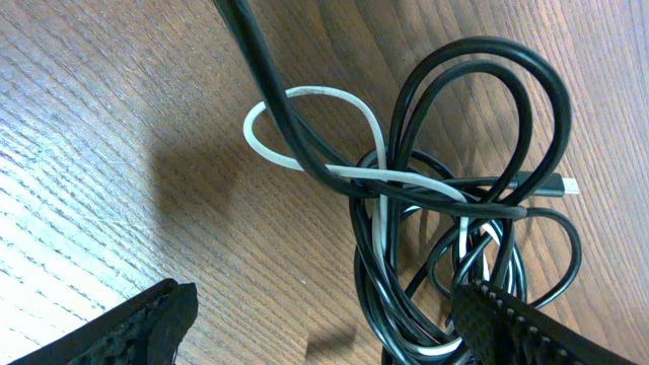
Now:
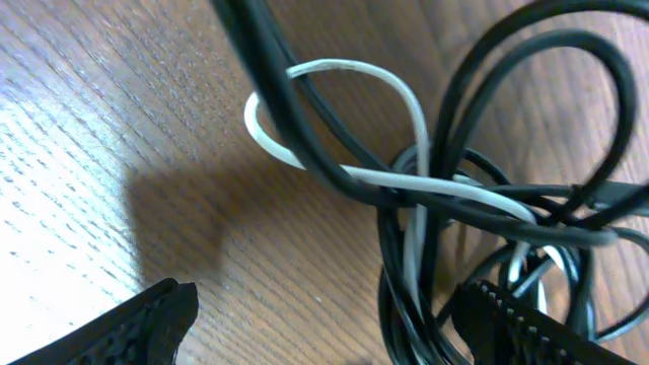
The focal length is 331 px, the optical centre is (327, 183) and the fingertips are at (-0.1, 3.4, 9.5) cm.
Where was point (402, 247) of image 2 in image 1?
[370, 231]
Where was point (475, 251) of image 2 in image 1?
[433, 236]
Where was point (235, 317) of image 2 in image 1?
[235, 299]
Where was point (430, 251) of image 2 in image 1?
[393, 231]
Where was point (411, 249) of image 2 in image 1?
[378, 231]
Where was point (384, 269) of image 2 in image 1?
[358, 247]
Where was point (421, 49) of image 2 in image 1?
[376, 72]
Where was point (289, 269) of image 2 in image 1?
[277, 256]
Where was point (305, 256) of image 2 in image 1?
[290, 245]
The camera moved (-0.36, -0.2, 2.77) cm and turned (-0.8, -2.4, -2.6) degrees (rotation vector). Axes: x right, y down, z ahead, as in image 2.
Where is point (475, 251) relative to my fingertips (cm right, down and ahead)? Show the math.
Same point in image 1: (433, 236)
Lens distortion: small
Corrected for the turn = (433, 236) rotated by (0.8, 2.4, 2.6) degrees = (446, 237)
Shift in x = 446 − 475 = -29 px
Pixels from centre = 446 − 327 = 119 px
Depth = (focal length × move right − pixels from centre × move ahead) / shift = (331 × (-0.36) − 119 × 2.77) / (-29) = (-119.16 − 329.63) / (-29) = -448.79 / (-29) = 15.5 cm
Right of the camera = (x − centre x) × depth / focal length = (475 − 327) × 15.5 / 331 = 6.9 cm
Down from the camera = (y − centre y) × depth / focal length = (251 − 183) × 15.5 / 331 = 3.2 cm
Offset = (right, down, depth) − fingertips = (6.9, 3.2, 15.5) − (-0.1, 3.4, 9.5) = (7.0, -0.2, 6.0) cm
Between the fingers? no
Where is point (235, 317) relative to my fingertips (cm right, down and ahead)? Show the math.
Same point in image 1: (235, 299)
Lens distortion: small
Corrected for the turn = (235, 299) rotated by (0.8, 2.4, 2.6) degrees = (245, 289)
Shift in y = 289 − 317 = -28 px
Pixels from centre = 289 − 183 = 106 px
Depth = (focal length × move down − pixels from centre × move ahead) / shift = (331 × (-0.2) − 106 × 2.77) / (-28) = (-66.2 − 293.62) / (-28) = -359.82 / (-28) = 12.9 cm
Right of the camera = (x − centre x) × depth / focal length = (235 − 327) × 12.9 / 331 = -3.6 cm
Down from the camera = (y − centre y) × depth / focal length = (317 − 183) × 12.9 / 331 = 5.2 cm
Offset = (right, down, depth) − fingertips = (-3.6, 5.2, 12.9) − (-0.1, 3.4, 9.5) = (-3.5, 1.8, 3.4) cm
Between the fingers? no
